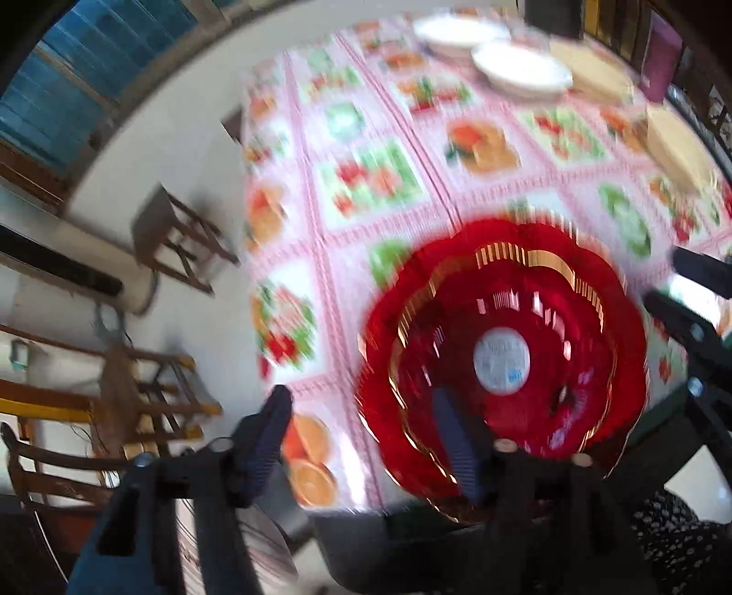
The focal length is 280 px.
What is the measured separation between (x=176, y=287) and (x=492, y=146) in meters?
1.69

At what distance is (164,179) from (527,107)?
163.4 cm

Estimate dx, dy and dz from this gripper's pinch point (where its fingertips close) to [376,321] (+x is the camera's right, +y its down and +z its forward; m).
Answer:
(0.010, -0.030, 0.053)

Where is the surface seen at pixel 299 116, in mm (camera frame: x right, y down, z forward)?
(-89, -288, 326)

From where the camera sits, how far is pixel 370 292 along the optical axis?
0.23 metres

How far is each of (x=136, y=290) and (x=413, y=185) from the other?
1.82 metres

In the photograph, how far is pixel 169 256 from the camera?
1.42m

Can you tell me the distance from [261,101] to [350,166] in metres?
0.29

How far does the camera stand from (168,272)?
103.0 cm

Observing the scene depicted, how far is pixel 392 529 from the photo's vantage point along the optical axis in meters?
0.18

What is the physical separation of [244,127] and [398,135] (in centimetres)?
28.1

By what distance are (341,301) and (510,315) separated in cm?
13.6

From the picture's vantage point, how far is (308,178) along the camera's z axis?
0.28 meters

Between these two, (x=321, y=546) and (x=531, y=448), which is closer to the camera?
(x=531, y=448)

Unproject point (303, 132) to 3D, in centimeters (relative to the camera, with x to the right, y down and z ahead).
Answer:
(-7.6, -24.1, 31.1)

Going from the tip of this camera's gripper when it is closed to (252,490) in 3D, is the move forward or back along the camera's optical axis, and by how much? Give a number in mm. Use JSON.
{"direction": "back", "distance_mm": 65}

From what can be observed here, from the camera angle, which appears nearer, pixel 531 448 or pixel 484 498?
pixel 484 498

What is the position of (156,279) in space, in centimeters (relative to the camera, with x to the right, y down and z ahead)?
(-134.9, -23.4, 148.8)

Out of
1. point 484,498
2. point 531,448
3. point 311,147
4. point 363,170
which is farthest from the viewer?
point 311,147

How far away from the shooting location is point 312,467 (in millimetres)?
205

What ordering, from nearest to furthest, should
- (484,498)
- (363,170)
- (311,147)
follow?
(484,498) → (363,170) → (311,147)

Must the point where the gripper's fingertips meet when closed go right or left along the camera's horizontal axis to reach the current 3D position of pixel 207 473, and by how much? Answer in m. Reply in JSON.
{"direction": "left", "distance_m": 0.042}

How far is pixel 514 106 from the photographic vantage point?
9.41 inches

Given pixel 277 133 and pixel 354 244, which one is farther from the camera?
pixel 277 133

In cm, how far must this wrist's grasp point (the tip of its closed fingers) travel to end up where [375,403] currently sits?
4.9

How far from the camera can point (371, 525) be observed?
0.597 ft

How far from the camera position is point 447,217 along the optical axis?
0.763 ft
